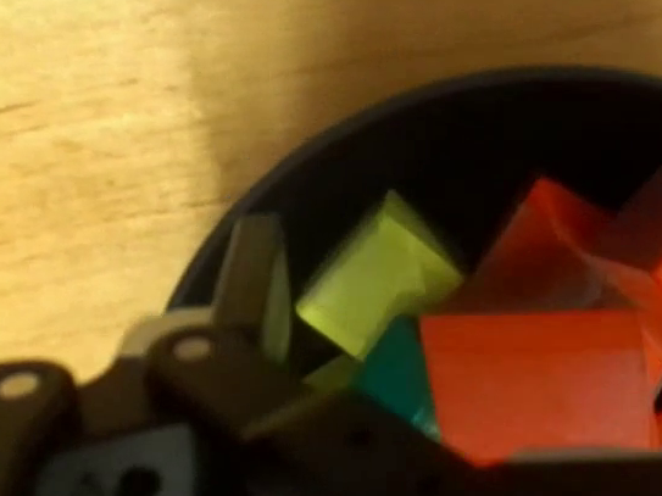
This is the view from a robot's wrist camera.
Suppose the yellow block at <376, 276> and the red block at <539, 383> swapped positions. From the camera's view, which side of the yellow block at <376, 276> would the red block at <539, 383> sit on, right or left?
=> left
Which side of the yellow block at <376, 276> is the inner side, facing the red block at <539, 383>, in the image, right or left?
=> right
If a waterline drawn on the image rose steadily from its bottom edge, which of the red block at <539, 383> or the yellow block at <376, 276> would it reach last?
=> the yellow block
